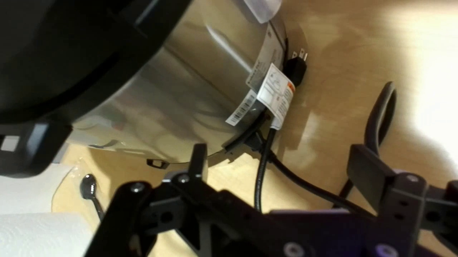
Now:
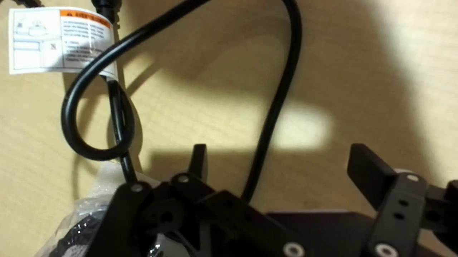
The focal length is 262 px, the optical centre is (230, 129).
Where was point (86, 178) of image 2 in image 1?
out of view
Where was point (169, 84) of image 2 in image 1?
hidden
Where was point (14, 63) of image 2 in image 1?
hidden
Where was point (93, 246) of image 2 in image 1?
on the gripper
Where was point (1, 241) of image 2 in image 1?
out of view
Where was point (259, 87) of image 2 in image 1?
out of view
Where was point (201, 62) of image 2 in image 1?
hidden
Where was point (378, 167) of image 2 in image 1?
on the gripper
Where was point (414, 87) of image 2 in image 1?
out of view
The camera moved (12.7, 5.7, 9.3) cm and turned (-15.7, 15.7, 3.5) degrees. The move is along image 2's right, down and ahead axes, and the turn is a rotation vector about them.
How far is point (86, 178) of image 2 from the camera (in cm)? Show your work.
Match in image 1: out of view, so can't triangulate
Depth ≈ 22.6 cm
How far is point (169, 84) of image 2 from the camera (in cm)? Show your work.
Match in image 1: hidden, so can't triangulate
Depth ≈ 21.2 cm
